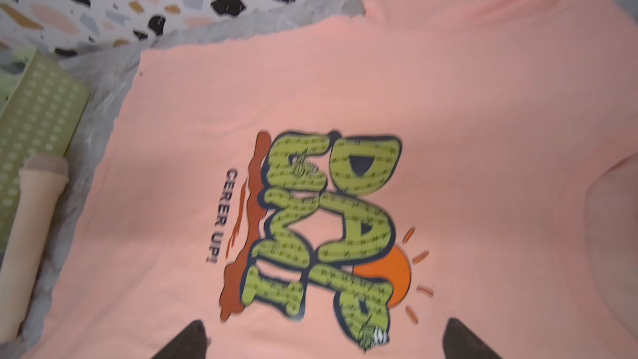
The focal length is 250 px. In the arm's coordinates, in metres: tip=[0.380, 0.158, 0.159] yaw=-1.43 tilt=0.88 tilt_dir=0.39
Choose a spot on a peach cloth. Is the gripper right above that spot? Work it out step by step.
Peach cloth: pixel (519, 86)
Where the gripper would land: (368, 310)
Gap right in the picture ≈ 0.161 m
Gap up in the picture ≈ 0.187 m
Picture right, in the arm's axes = (cos(yaw), sin(yaw)) = (cos(-1.43), sin(-1.43)) = (0.140, -0.990)
Picture up, in the arm's axes = (-sin(yaw), cos(yaw)) = (0.990, 0.140)
Move = gap right × picture right + gap up × picture up = 0.161 × (0.140, -0.990) + 0.187 × (0.990, 0.140) = (0.208, -0.133) m
Goal = tip + move = (0.380, 0.158) + (0.208, -0.133) = (0.588, 0.025) m
Length of the move = √(0.208² + (-0.133)²) = 0.247 m
Lined up (within 0.02 m)? 0.247 ≥ 0.02, so no
